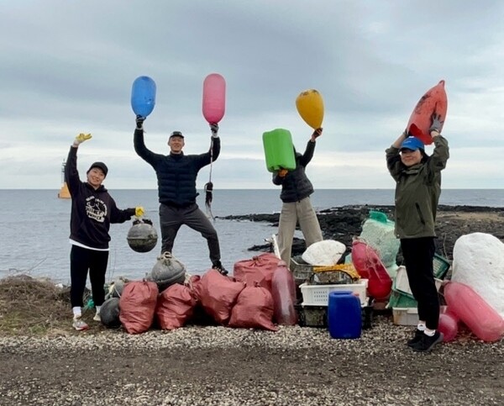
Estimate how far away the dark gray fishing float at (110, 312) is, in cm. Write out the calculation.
Edges: (111, 297), (111, 328)
True size ≈ 38.1 cm
Size in pixels = 328 - 297 = 31 px
Focal length ≈ 560 px
Distance = focal length · true size / size in pixels = 560 · 38.1 / 31 = 688.3 cm
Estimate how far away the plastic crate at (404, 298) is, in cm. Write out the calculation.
Edges: (388, 302), (416, 302)
True size ≈ 34.6 cm
Size in pixels = 416 - 388 = 28 px
Distance = focal length · true size / size in pixels = 560 · 34.6 / 28 = 692.0 cm
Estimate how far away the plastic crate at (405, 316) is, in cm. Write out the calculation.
Edges: (392, 316), (418, 316)
True size ≈ 31.1 cm
Size in pixels = 418 - 392 = 26 px
Distance = focal length · true size / size in pixels = 560 · 31.1 / 26 = 669.8 cm
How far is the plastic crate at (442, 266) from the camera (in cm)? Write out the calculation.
Edges: (441, 255), (441, 279)
True size ≈ 30.2 cm
Size in pixels = 279 - 255 = 24 px
Distance = focal length · true size / size in pixels = 560 · 30.2 / 24 = 704.7 cm
